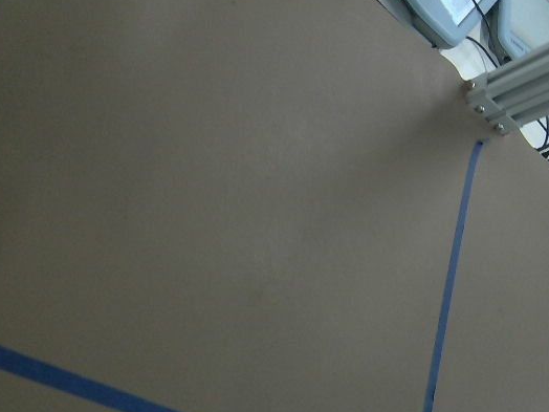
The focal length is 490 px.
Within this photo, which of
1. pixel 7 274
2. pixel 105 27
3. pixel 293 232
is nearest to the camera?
pixel 7 274

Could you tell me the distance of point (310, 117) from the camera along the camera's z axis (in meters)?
0.386

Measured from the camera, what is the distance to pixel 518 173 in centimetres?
52.8

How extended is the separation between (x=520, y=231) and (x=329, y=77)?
0.270 m

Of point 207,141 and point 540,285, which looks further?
point 540,285

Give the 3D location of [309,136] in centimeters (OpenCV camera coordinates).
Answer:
(2.7, -5.4, 38.0)

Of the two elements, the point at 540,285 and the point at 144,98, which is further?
the point at 540,285

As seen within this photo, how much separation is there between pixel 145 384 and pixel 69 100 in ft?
0.552

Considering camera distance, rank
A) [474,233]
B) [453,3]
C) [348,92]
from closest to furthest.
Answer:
[348,92], [474,233], [453,3]

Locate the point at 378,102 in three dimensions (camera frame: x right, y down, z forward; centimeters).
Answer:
(9.2, -9.2, 43.3)

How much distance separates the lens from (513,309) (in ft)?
1.534

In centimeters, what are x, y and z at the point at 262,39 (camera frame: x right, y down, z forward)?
(-0.9, -12.7, 37.9)

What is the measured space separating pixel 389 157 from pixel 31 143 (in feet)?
0.911

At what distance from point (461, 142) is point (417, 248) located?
0.454ft

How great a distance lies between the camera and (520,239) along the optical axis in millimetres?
502

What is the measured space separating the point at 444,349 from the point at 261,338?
0.177 metres

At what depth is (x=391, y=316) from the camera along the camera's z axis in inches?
14.88

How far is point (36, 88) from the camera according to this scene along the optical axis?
0.280 m

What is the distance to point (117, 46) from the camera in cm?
31.3

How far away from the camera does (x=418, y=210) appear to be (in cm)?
42.8

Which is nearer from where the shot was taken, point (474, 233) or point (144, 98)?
point (144, 98)

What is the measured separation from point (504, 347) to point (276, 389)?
25.3cm

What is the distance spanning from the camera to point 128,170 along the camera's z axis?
29.6cm
